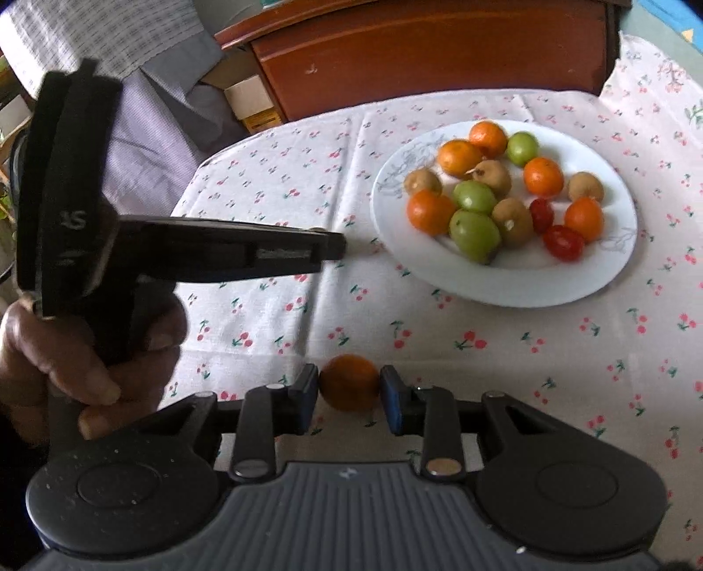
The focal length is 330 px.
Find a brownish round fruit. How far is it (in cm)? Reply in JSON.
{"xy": [350, 381], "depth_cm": 13.5}
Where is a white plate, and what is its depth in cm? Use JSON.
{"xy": [526, 276], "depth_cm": 17.3}
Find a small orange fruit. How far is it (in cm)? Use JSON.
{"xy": [543, 177], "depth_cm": 18.9}
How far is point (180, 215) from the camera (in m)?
0.36
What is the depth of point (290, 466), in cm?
5.7
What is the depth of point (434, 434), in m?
0.07
